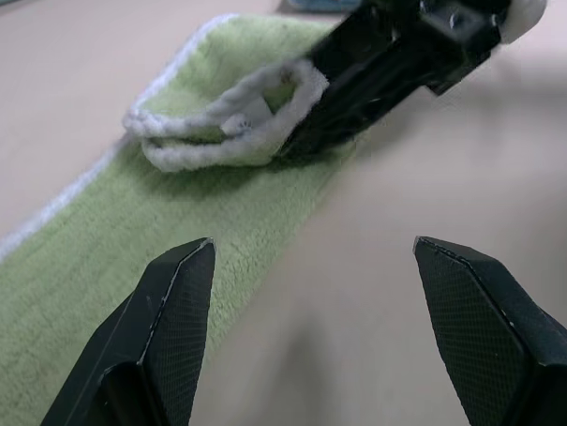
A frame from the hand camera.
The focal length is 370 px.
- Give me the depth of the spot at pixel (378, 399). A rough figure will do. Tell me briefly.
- The distance between the lens and the spot at pixel (378, 399) is 12 cm.
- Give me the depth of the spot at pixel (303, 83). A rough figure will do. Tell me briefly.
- The distance between the lens and the spot at pixel (303, 83) is 15 cm.
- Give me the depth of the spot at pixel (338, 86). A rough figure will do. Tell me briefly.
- The distance between the lens and the spot at pixel (338, 86) is 15 cm.
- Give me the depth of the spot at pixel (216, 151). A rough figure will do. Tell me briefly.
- The distance between the lens and the spot at pixel (216, 151) is 16 cm.
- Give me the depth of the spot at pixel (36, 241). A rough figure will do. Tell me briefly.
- The distance between the lens and the spot at pixel (36, 241) is 16 cm.
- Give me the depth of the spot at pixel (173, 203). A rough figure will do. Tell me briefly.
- The distance between the lens and the spot at pixel (173, 203) is 17 cm.
